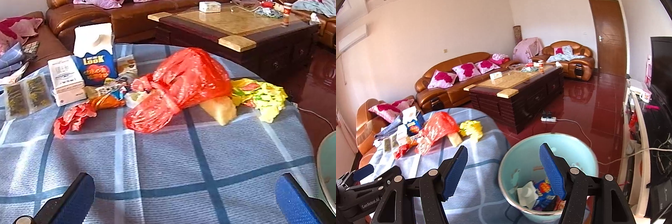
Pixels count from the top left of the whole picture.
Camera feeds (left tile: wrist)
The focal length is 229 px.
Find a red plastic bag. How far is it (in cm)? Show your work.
Pixel: (184, 87)
Edges: (134, 107), (220, 64)
Size in pixels = sqrt((220 - 134)**2 + (107 - 64)**2) = 96 px
Physical size ~ 14.0 cm
Distance = focal length * physical size / size in pixels = 229 * 14.0 / 96 = 33.4 cm
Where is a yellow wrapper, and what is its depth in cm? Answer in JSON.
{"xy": [262, 95], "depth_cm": 31.5}
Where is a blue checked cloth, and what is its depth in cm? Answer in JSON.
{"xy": [147, 183], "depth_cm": 25.0}
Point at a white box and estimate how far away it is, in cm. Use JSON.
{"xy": [66, 80], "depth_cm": 36.0}
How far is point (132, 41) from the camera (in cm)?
202.0
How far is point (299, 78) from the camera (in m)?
1.700
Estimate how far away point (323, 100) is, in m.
1.487
